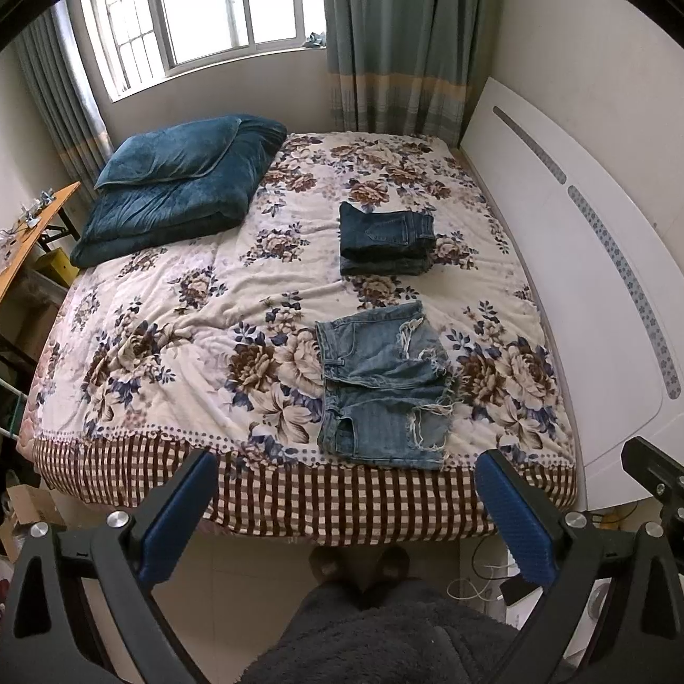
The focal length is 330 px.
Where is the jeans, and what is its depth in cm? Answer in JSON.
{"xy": [384, 359], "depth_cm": 81.7}
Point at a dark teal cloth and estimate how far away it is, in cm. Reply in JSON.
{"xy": [185, 150], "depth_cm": 103.6}
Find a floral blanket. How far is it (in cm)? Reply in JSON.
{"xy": [179, 348], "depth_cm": 85.2}
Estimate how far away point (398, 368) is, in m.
0.800
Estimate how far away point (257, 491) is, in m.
0.664
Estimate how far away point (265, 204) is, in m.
1.159
